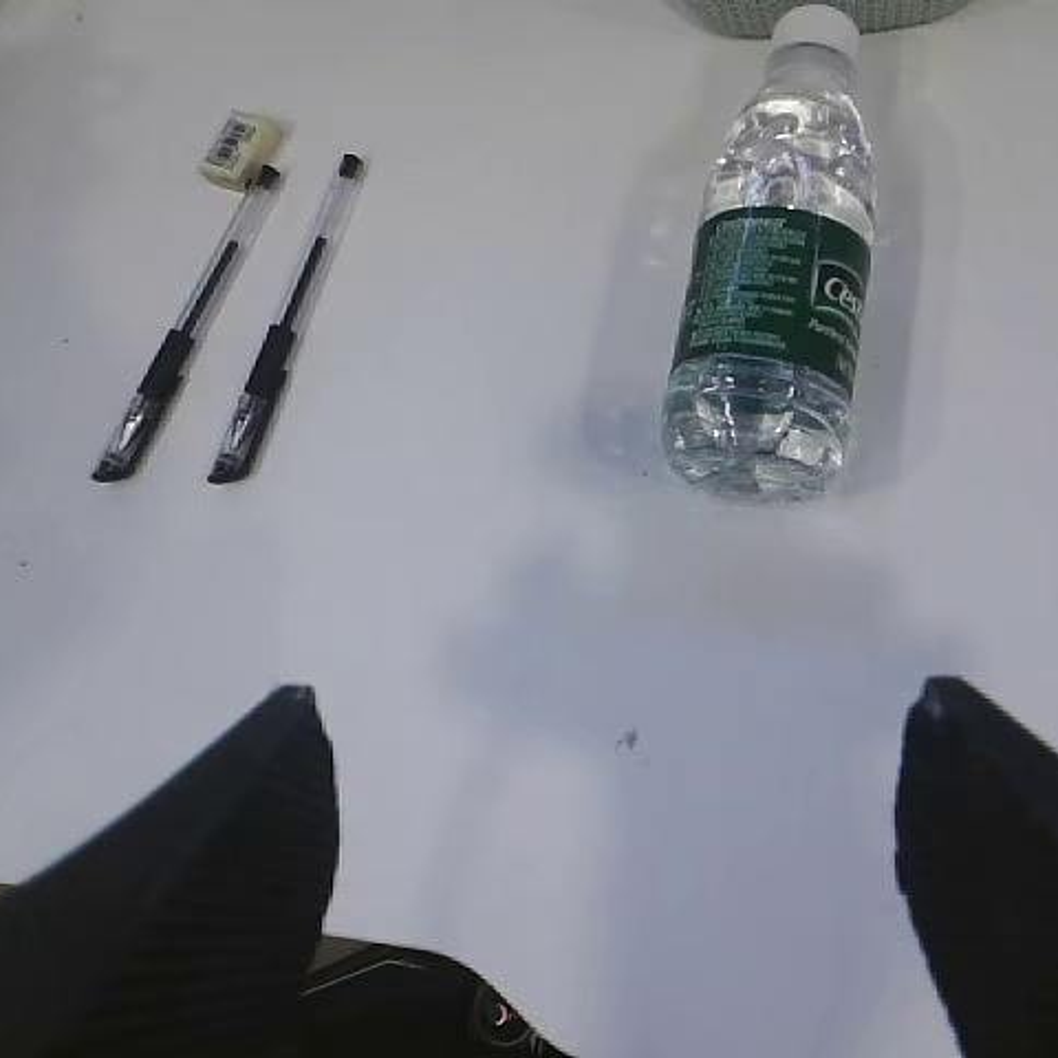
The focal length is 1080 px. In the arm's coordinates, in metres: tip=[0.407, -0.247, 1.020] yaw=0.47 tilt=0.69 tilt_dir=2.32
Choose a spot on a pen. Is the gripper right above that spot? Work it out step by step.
Pen: at (265, 386)
Where the gripper would land: (759, 736)
Gap right in the image ≈ -0.191 m
Gap up in the image ≈ 0.137 m
Image right, in the arm's axes = (cos(yaw), sin(yaw)) = (cos(0.47), sin(0.47)) = (0.892, 0.453)
Image up, in the arm's axes = (-sin(yaw), cos(yaw)) = (-0.453, 0.892)
Move = gap right × image right + gap up × image up = -0.191 × (0.892, 0.453) + 0.137 × (-0.453, 0.892) = (-0.232, 0.036) m
Goal = tip + move = (0.407, -0.247) + (-0.232, 0.036) = (0.175, -0.211) m
Distance to move = √((-0.232)² + 0.036²) = 0.235 m
Lined up (within 0.02 m)? 0.235 ≥ 0.02, so no
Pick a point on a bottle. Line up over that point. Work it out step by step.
Bottle: at (770, 331)
Where the gripper would land: (759, 736)
Gap right in the image ≈ 0.011 m
Gap up in the image ≈ 0.121 m
Image right, in the arm's axes = (cos(yaw), sin(yaw)) = (cos(0.47), sin(0.47)) = (0.892, 0.453)
Image up, in the arm's axes = (-sin(yaw), cos(yaw)) = (-0.453, 0.892)
Move = gap right × image right + gap up × image up = 0.011 × (0.892, 0.453) + 0.121 × (-0.453, 0.892) = (-0.045, 0.113) m
Goal = tip + move = (0.407, -0.247) + (-0.045, 0.113) = (0.362, -0.134) m
Distance to move = √((-0.045)² + 0.113²) = 0.122 m
Lined up already (within 0.02 m)? 0.122 ≥ 0.02, so no
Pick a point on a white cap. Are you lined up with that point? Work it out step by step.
White cap: at (843, 34)
Where the gripper would land: (759, 736)
Gap right in the image ≈ 0.040 m
Gap up in the image ≈ 0.242 m
Image right, in the arm's axes = (cos(yaw), sin(yaw)) = (cos(0.47), sin(0.47)) = (0.892, 0.453)
Image up, in the arm's axes = (-sin(yaw), cos(yaw)) = (-0.453, 0.892)
Move = gap right × image right + gap up × image up = 0.040 × (0.892, 0.453) + 0.242 × (-0.453, 0.892) = (-0.074, 0.234) m
Goal = tip + move = (0.407, -0.247) + (-0.074, 0.234) = (0.333, -0.013) m
Distance to move = √((-0.074)² + 0.234²) = 0.245 m
Lined up (within 0.02 m)? 0.245 ≥ 0.02, so no
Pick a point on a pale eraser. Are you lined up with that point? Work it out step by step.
Pale eraser: at (250, 137)
Where the gripper would land: (759, 736)
Gap right in the image ≈ -0.210 m
Gap up in the image ≈ 0.254 m
Image right, in the arm's axes = (cos(yaw), sin(yaw)) = (cos(0.47), sin(0.47)) = (0.892, 0.453)
Image up, in the arm's axes = (-sin(yaw), cos(yaw)) = (-0.453, 0.892)
Move = gap right × image right + gap up × image up = -0.210 × (0.892, 0.453) + 0.254 × (-0.453, 0.892) = (-0.302, 0.131) m
Goal = tip + move = (0.407, -0.247) + (-0.302, 0.131) = (0.105, -0.116) m
Distance to move = √((-0.302)² + 0.131²) = 0.329 m
Lined up (within 0.02 m)? 0.329 ≥ 0.02, so no
